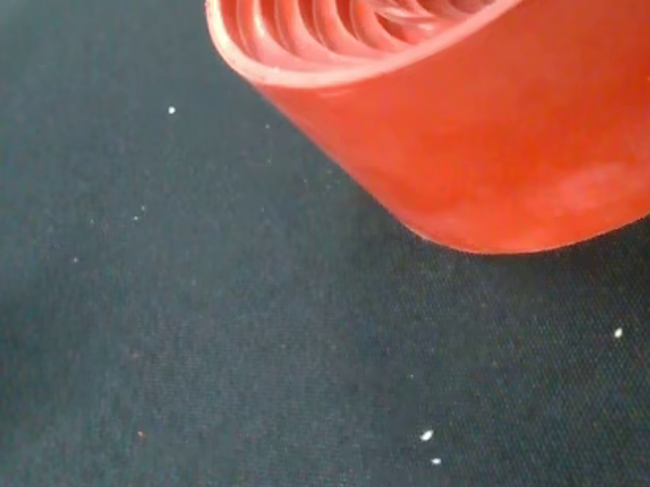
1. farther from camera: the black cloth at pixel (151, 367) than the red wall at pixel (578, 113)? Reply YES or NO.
YES
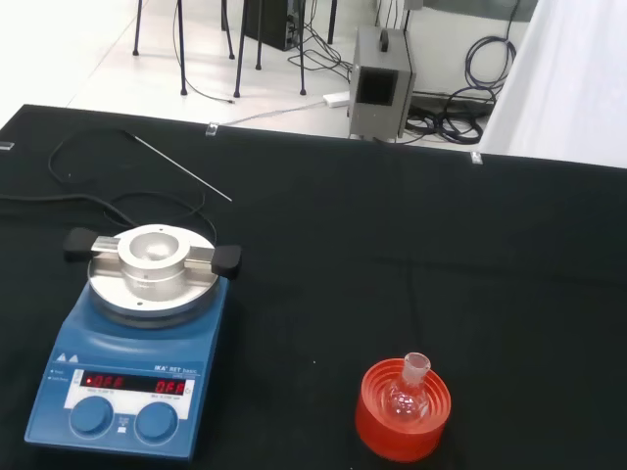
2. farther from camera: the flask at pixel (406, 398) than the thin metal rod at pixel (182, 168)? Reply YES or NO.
NO
